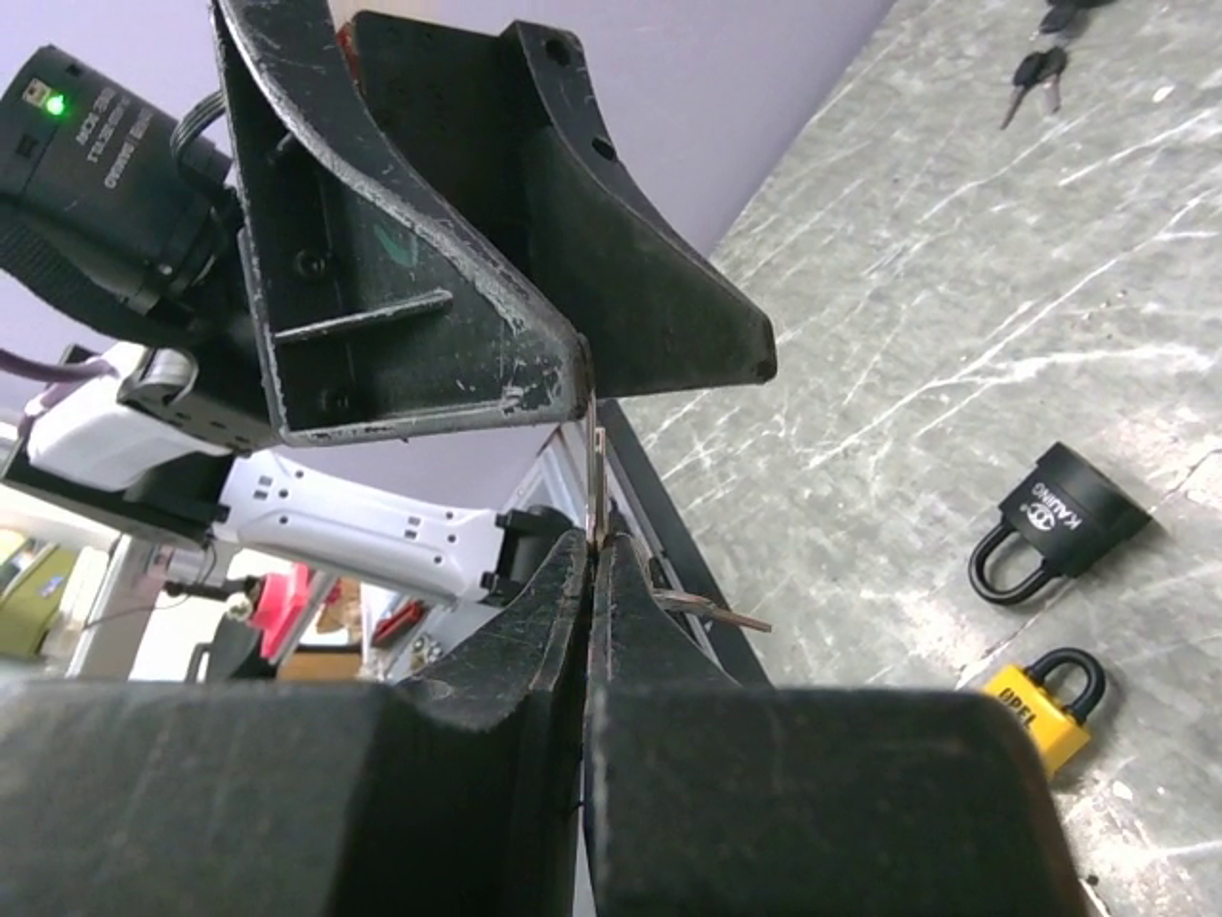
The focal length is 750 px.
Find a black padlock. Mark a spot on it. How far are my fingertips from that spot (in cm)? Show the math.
Where the fingertips would meet: pixel (598, 547), depth ≈ 14.9 cm
Black padlock: pixel (1066, 511), depth ≈ 37.5 cm
Forward = object depth - fingertip depth = 37.5 - 14.9 = 22.6 cm
Right of the fingertips ≈ 22.7 cm
Down from the fingertips ≈ 1.0 cm
Total distance = √(forward² + right² + down²) = √(22.6² + 22.7² + 1.0²) = 32.0 cm
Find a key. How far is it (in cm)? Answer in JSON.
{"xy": [1024, 81], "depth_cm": 52.8}
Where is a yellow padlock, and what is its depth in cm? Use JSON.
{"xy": [1054, 725], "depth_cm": 34.3}
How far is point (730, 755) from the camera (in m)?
0.03
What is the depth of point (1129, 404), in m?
0.40
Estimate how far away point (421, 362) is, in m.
0.15
